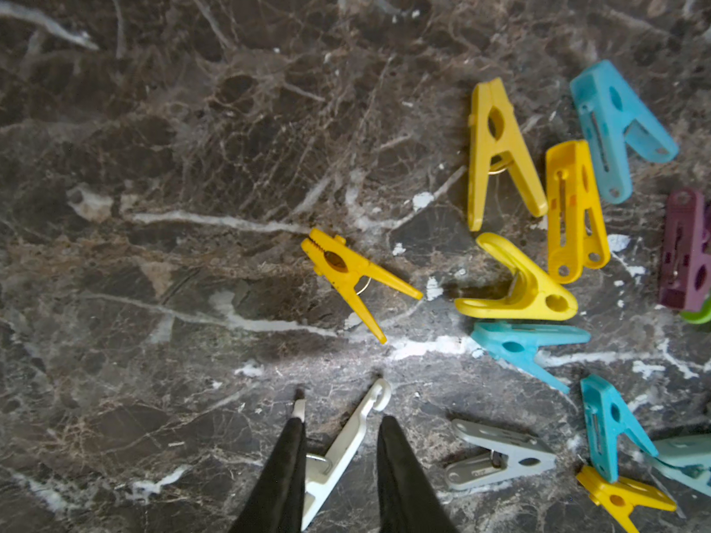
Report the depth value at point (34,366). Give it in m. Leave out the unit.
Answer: 0.120
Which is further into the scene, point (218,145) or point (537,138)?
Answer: point (537,138)
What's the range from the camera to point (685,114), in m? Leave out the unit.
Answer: 0.150
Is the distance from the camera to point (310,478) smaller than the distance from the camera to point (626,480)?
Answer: Yes.
